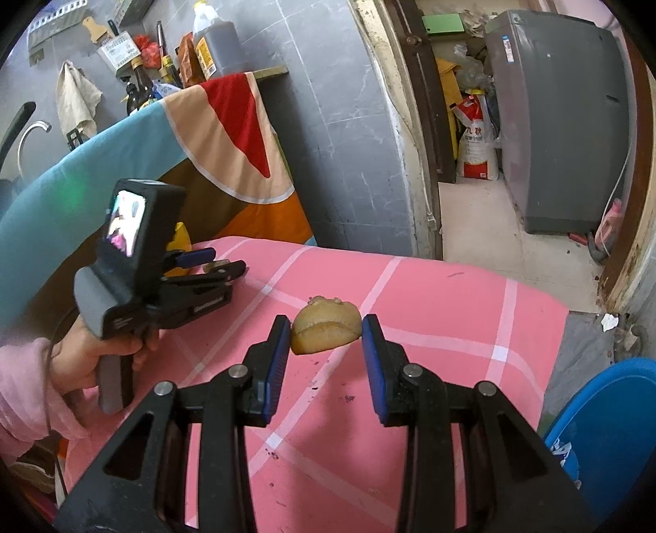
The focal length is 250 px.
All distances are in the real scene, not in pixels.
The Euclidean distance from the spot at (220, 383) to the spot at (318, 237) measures 75.6 centimeters.
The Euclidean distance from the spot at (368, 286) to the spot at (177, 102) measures 37.9 centimeters.
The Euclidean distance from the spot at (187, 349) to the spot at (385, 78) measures 55.4 centimeters.
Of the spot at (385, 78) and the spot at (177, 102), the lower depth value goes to the spot at (177, 102).
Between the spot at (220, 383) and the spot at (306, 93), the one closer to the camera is the spot at (220, 383).
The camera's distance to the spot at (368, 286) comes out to 20.5 centimeters.
